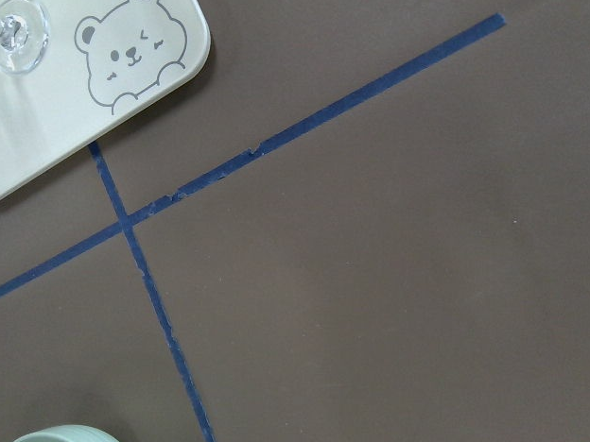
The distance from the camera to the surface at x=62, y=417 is 40 cm.
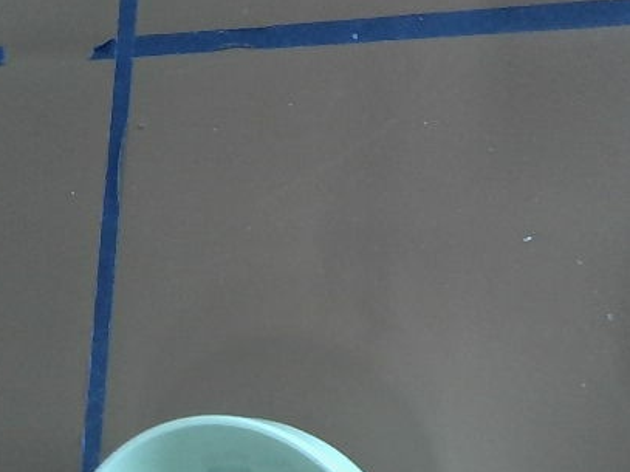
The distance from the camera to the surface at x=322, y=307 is 29 cm.
